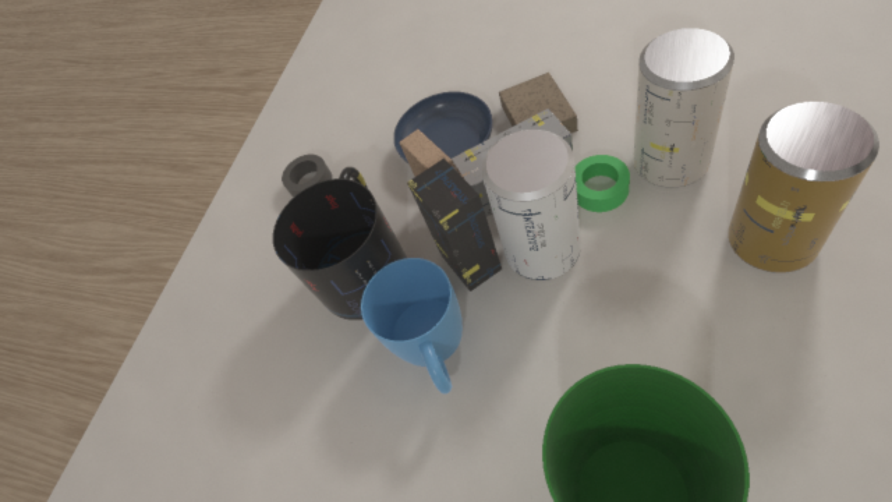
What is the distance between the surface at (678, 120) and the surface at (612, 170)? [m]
0.09
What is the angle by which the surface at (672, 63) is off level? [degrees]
0
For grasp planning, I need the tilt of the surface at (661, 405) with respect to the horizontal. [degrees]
85
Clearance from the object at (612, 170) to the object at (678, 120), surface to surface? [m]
0.01
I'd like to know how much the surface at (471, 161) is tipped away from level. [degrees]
0
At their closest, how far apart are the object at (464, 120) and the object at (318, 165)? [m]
0.08
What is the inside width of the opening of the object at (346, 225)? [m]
0.09
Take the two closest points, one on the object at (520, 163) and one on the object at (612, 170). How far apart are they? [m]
0.02
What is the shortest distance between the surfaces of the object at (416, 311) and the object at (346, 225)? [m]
0.01
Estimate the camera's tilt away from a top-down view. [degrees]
35
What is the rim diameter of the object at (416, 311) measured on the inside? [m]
0.07
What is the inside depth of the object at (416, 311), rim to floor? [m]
0.06
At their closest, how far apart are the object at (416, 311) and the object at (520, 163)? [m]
0.06
